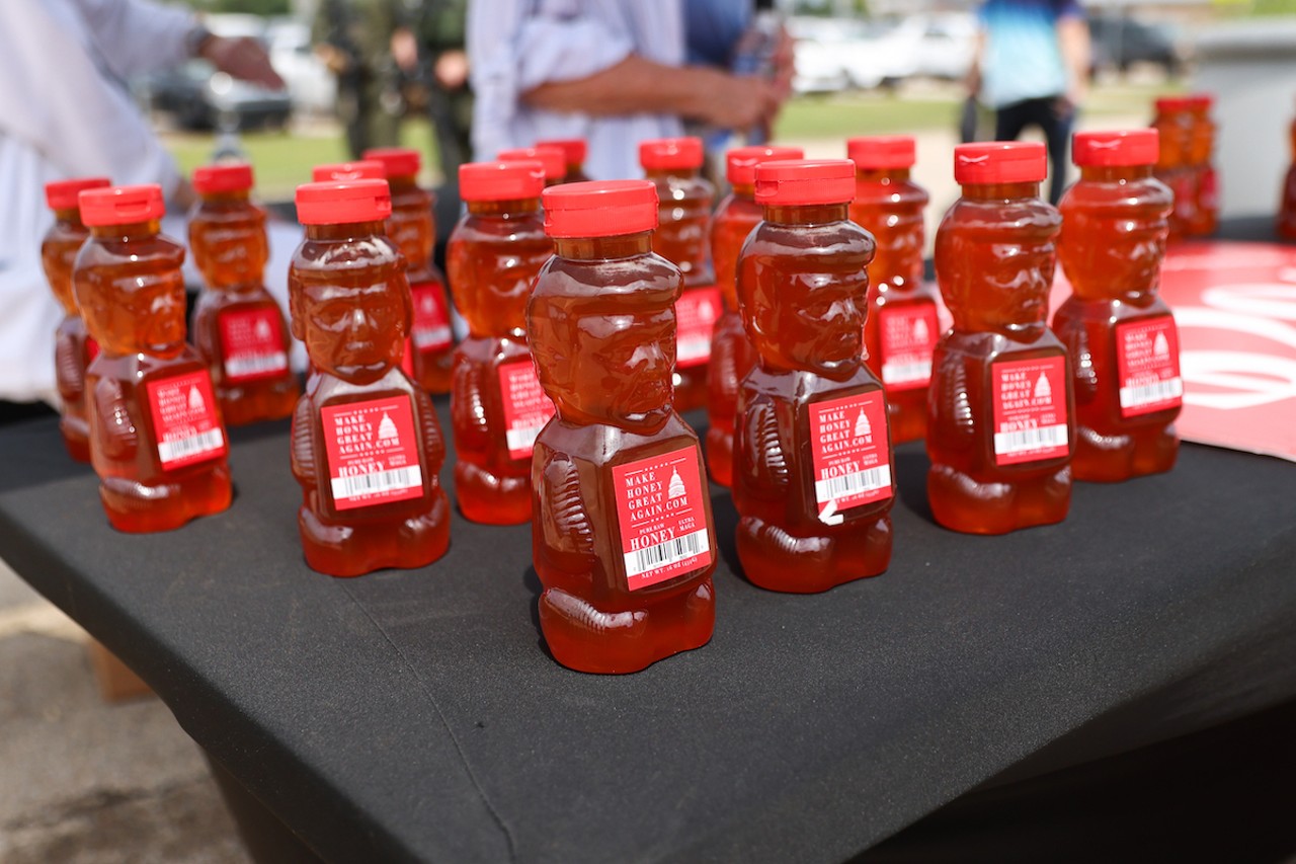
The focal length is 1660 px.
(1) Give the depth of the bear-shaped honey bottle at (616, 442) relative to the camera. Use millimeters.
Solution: Approximately 583 mm.
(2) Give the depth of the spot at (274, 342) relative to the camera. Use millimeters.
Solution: Approximately 838 mm.
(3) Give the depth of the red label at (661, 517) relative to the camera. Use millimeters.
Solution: Approximately 589 mm.
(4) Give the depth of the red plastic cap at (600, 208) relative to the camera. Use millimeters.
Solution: Approximately 570 mm.
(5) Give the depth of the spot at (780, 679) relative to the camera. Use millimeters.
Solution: Approximately 587 mm.
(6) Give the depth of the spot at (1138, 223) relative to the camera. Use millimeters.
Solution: Approximately 711 mm.
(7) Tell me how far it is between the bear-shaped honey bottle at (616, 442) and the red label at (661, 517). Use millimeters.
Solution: Just about 32 mm.
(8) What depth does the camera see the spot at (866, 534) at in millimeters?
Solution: Approximately 643 mm.
